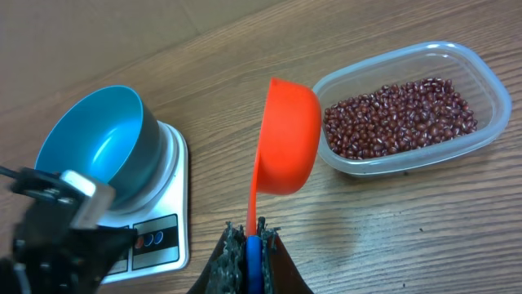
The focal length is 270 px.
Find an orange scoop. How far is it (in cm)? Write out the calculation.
Position in the image: (290, 126)
Opposite edges: (256, 156), (312, 165)
Size in pixels = sqrt((312 - 256)**2 + (165 - 156)**2) = 57 px
True size ~ 2.7 cm
Distance from the camera = focal length * true size / size in pixels = 270 * 2.7 / 57 = 12.8 cm
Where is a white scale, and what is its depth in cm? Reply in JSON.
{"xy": [152, 213], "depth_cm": 33.7}
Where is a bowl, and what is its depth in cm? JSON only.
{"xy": [102, 143], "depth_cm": 39.8}
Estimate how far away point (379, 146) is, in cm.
25.3
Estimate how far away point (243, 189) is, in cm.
33.5
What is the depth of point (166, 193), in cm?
34.4
